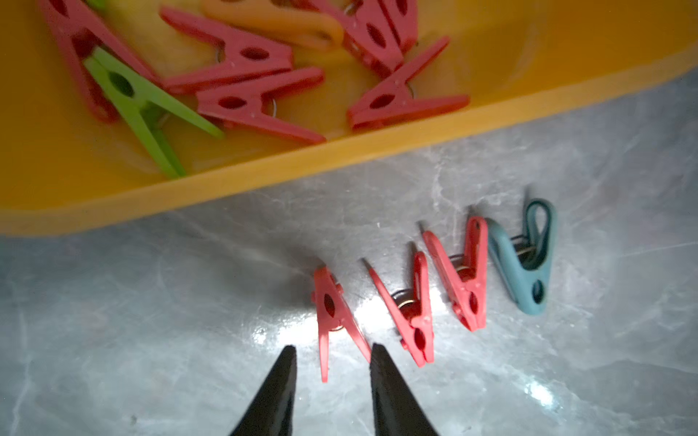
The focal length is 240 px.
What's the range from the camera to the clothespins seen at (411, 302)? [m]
About 0.133 m.
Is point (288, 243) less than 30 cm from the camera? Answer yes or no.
Yes.
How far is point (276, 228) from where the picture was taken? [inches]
About 4.9 in.
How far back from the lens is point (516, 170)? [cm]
About 13.2 cm.
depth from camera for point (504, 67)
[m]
About 0.120 m.
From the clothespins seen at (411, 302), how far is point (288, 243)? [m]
About 0.073 m.
